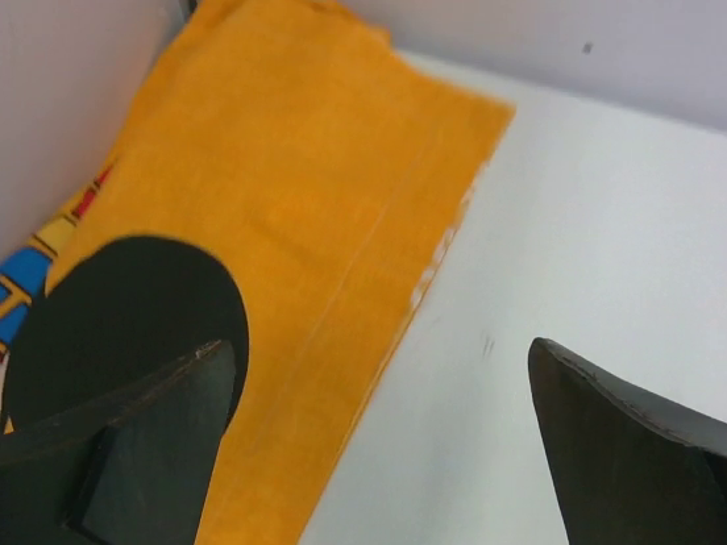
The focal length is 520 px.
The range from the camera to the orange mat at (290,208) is 36.6 cm.
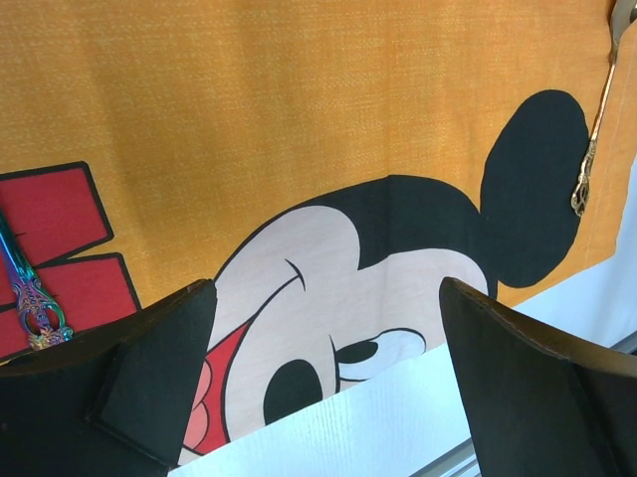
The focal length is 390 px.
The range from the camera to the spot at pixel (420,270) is 26.2 cm.
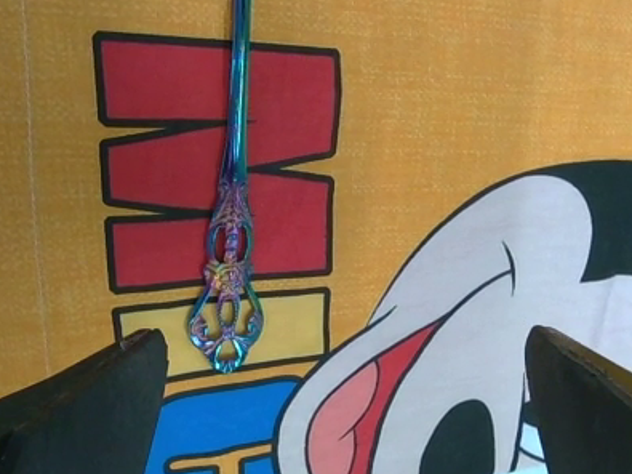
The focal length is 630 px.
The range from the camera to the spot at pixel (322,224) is 21.5 cm.
